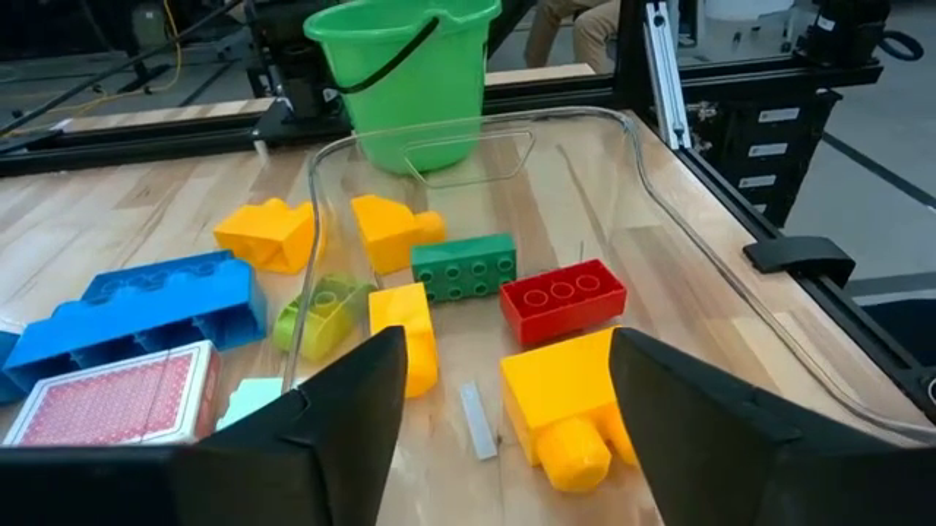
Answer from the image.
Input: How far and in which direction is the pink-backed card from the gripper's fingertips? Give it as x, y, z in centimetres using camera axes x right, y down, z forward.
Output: (-18.0, 4.9, 13.0)
